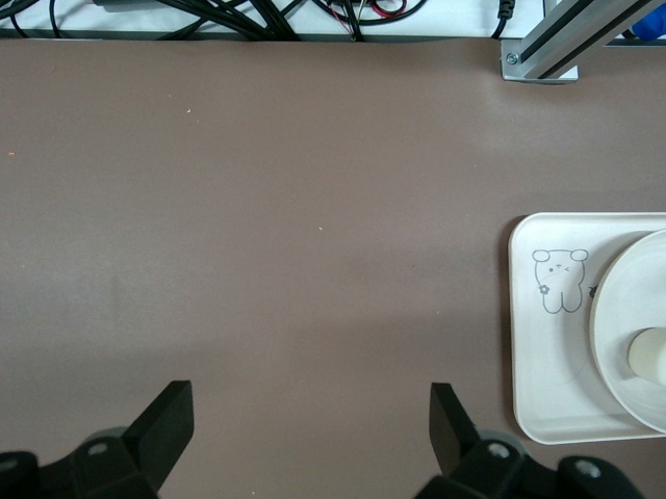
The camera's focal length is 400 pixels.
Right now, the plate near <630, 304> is 38.7 cm from the gripper tips.
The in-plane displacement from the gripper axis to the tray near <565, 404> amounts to 23.3 cm to the right and 10.4 cm down.
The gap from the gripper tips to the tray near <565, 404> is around 33.5 cm.
